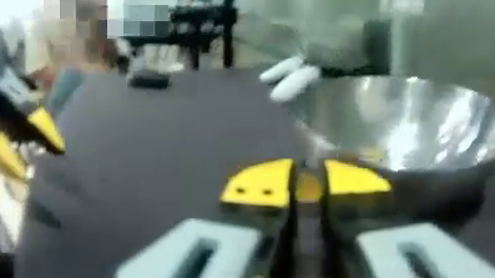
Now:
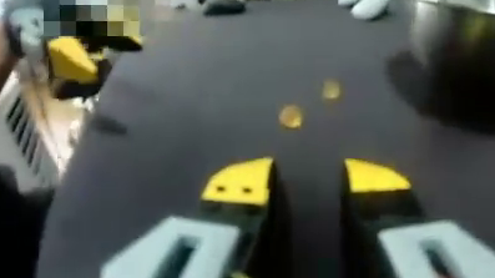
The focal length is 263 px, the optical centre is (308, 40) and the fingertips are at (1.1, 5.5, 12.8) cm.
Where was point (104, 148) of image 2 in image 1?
[44, 239]
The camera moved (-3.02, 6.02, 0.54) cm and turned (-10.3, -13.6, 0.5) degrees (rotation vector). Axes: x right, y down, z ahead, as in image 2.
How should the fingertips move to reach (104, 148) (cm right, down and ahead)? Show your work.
Same point in image 1: (44, 239)
Lens distortion: too large to triangulate
Depth ≈ 13.8 cm
Right of the camera ≈ -15.2 cm
Down from the camera ≈ 8.0 cm
Offset = (right, down, depth) - fingertips = (-15.2, 8.0, 13.8) - (1.1, 5.5, 12.8) = (-16.3, 2.5, 1.0) cm
If I closed now, would that point be between the fingertips? no
